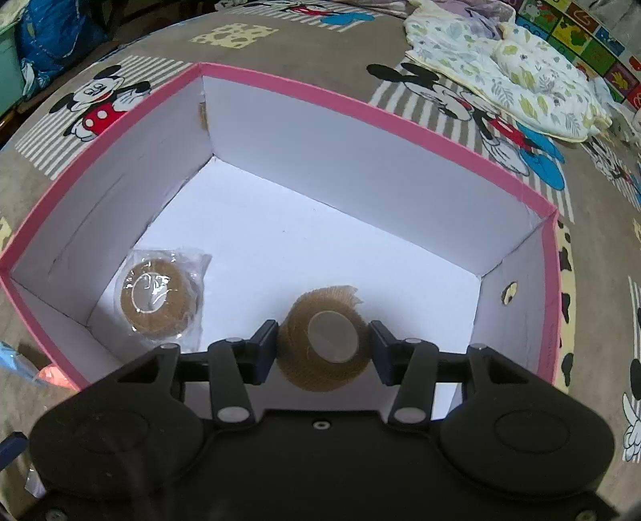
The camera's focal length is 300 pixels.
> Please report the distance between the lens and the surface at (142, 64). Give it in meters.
0.379 meters
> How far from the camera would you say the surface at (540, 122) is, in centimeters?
40.8 centimeters
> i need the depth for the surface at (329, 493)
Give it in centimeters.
3.8 centimeters
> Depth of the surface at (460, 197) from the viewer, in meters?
0.185 meters
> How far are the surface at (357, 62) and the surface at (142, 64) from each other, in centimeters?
38.8 centimeters
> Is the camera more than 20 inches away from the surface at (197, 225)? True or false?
false
